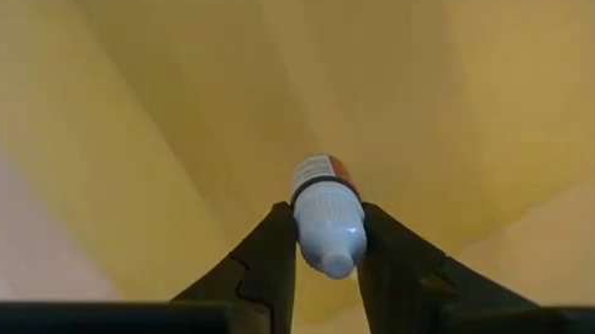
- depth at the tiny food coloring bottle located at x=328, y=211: 91 millimeters
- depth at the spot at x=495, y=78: 157 millimeters
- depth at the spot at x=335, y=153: 153 millimeters
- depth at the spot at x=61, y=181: 137 millimeters
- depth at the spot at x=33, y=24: 122 millimeters
